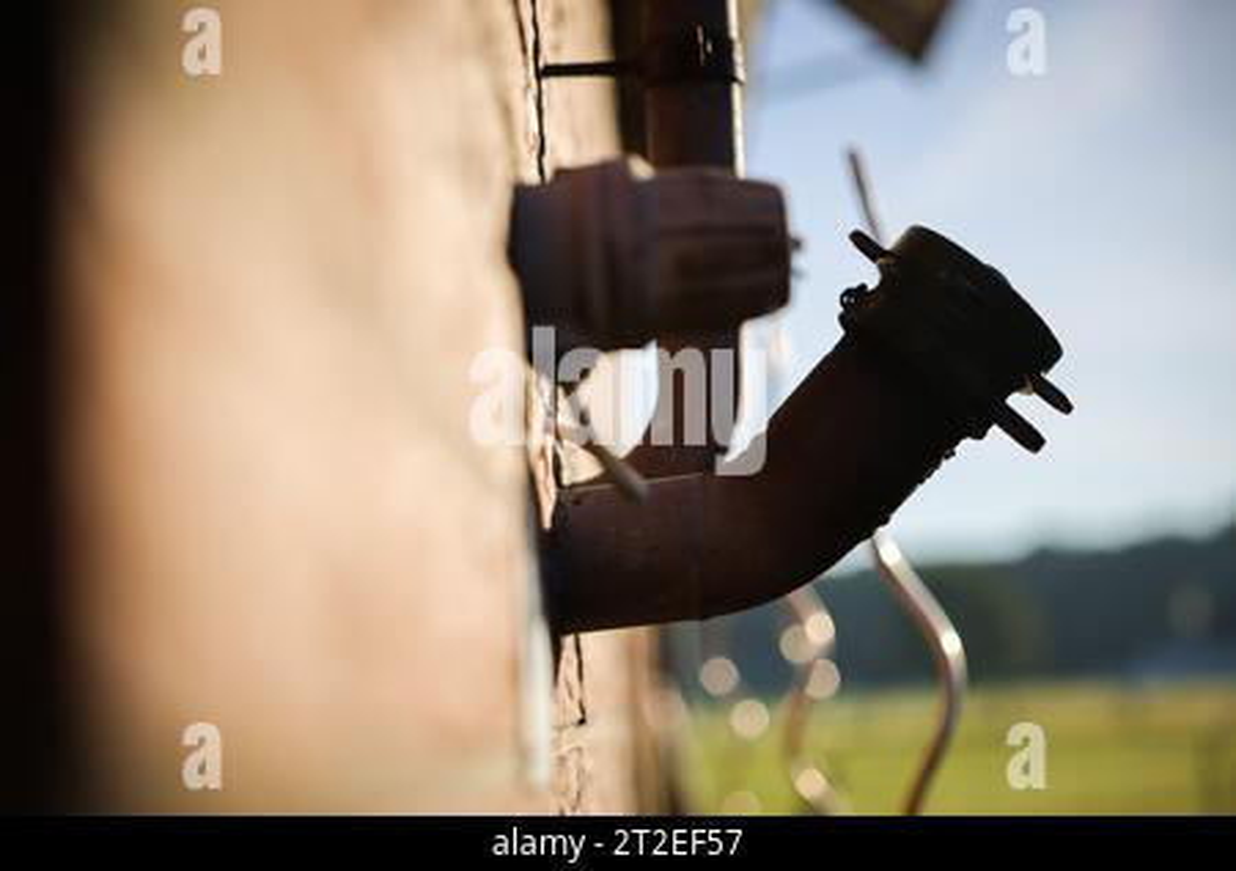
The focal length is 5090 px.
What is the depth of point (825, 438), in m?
2.209
